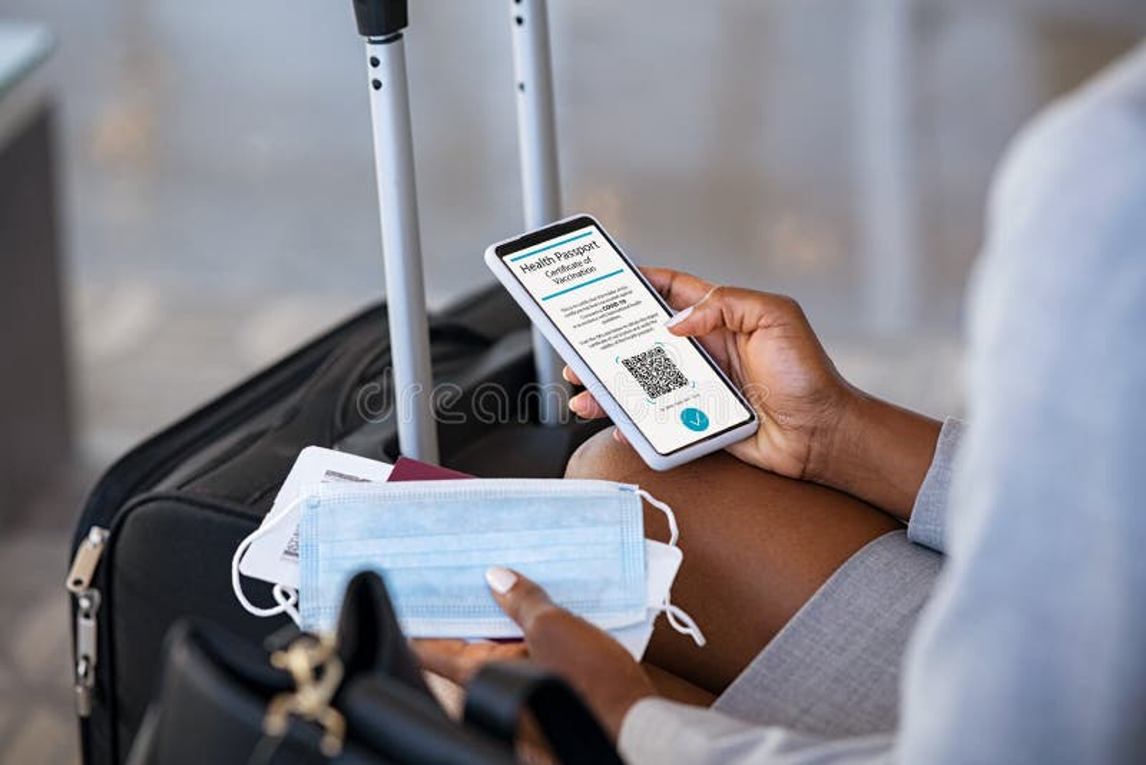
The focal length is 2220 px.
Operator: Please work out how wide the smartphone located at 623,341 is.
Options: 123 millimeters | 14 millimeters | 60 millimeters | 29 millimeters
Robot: 60 millimeters
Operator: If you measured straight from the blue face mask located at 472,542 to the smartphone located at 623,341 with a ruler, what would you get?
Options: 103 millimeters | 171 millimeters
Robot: 171 millimeters
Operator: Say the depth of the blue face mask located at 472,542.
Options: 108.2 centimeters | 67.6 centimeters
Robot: 108.2 centimeters
